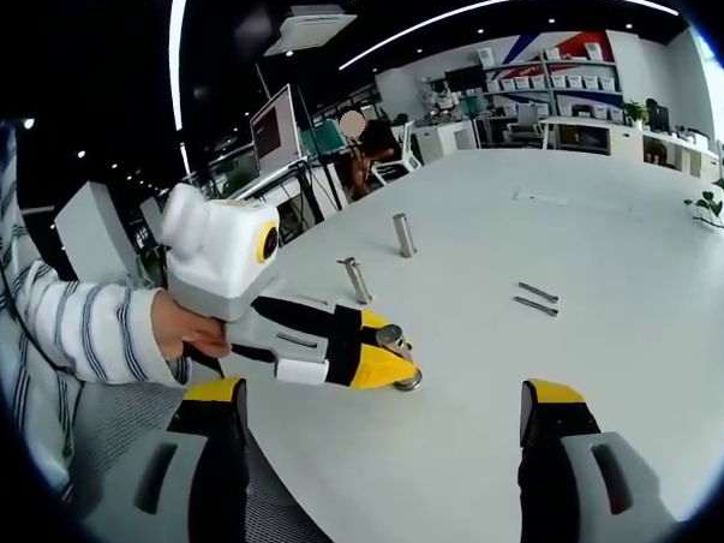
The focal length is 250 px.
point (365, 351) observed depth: 16.2 cm
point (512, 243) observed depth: 32.0 cm
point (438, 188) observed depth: 62.8 cm
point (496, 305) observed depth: 24.0 cm
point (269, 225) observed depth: 14.7 cm
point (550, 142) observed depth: 321.4 cm
